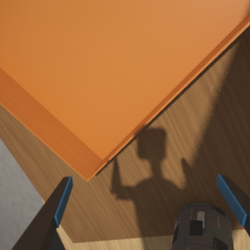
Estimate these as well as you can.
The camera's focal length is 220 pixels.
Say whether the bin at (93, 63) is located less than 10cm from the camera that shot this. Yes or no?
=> No
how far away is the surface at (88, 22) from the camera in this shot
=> Approx. 25.1cm
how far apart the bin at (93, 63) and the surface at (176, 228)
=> Approx. 24.0cm
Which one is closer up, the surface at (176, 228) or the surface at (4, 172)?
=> The surface at (176, 228)
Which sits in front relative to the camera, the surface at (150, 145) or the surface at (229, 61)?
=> The surface at (229, 61)
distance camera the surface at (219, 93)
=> Approx. 23.8cm
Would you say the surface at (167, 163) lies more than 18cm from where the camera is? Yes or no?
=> Yes
